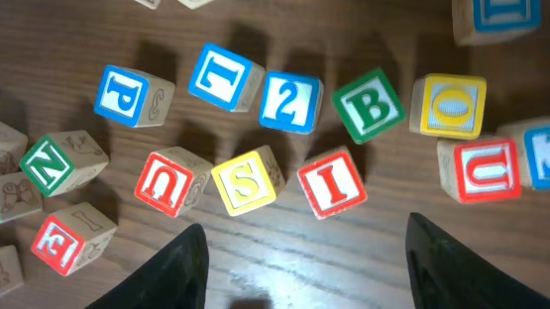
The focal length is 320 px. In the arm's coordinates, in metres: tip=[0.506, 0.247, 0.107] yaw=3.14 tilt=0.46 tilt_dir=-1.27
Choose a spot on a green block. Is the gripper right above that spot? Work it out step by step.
Green block: pixel (366, 100)
Going straight down, the gripper lands at: (320, 194)
Gap right in the picture ~ 0.024 m
Gap up in the picture ~ 0.050 m
Picture right, in the arm's axes = (cos(yaw), sin(yaw)) = (cos(3.14), sin(3.14)) = (-1.000, 0.002)
Picture up, in the arm's axes = (-sin(yaw), cos(yaw)) = (-0.002, -1.000)
Move = gap right * picture right + gap up * picture up = 0.024 * (-1.000, 0.002) + 0.050 * (-0.002, -1.000) = (-0.024, -0.050) m
Goal = tip + move = (0.506, 0.247) + (-0.024, -0.050) = (0.482, 0.197) m
Length of the move = sqrt((-0.024)**2 + (-0.050)**2) = 0.055 m
Lined up (within 0.02 m)? 0.055 >= 0.02, so no
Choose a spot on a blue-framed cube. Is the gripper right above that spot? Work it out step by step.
Blue-framed cube: pixel (293, 91)
Going straight down, the gripper lands at: (320, 194)
Gap right in the picture ~ -0.014 m
Gap up in the picture ~ 0.055 m
Picture right, in the arm's axes = (cos(yaw), sin(yaw)) = (cos(3.14), sin(3.14)) = (-1.000, 0.002)
Picture up, in the arm's axes = (-sin(yaw), cos(yaw)) = (-0.002, -1.000)
Move = gap right * picture right + gap up * picture up = -0.014 * (-1.000, 0.002) + 0.055 * (-0.002, -1.000) = (0.014, -0.055) m
Goal = tip + move = (0.506, 0.247) + (0.014, -0.055) = (0.520, 0.192) m
Length of the move = sqrt(0.014**2 + (-0.055)**2) = 0.057 m
Lined up (within 0.02 m)? 0.057 >= 0.02, so no
